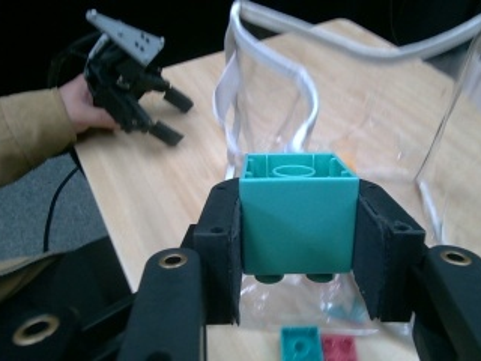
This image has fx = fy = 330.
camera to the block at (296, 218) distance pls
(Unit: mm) Maybe 89 mm.
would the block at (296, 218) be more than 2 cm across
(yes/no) yes
